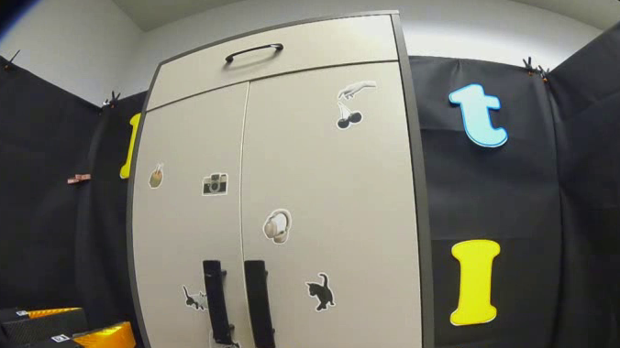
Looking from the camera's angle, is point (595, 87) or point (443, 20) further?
point (443, 20)

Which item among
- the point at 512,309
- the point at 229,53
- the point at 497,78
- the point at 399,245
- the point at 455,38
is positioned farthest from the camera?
the point at 455,38

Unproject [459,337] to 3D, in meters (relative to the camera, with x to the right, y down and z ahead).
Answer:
(0.449, 0.569, 0.686)

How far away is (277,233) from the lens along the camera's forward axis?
39.7 centimetres

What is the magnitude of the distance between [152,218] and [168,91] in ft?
0.953

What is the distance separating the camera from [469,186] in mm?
811

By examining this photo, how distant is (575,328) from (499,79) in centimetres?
106.6

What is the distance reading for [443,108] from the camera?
0.898 metres

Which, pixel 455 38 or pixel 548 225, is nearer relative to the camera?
pixel 548 225

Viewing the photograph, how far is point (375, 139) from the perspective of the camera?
406 mm

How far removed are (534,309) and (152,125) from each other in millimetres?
1210

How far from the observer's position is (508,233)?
0.744 m

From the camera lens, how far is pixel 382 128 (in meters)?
0.409

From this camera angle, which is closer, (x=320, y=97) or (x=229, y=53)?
(x=320, y=97)

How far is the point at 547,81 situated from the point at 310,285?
122.7cm

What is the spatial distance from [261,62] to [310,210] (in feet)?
1.054

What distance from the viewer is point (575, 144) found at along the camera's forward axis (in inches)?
26.32

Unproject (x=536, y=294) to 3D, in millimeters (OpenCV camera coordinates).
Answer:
(731, 422, 663)

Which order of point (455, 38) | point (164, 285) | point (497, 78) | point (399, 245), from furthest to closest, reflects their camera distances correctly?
point (455, 38)
point (497, 78)
point (164, 285)
point (399, 245)

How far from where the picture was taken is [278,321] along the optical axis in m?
0.362

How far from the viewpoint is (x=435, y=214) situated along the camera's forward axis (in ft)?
2.647

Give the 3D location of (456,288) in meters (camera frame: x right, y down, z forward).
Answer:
(0.434, 0.385, 0.735)

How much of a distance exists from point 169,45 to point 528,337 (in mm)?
2085
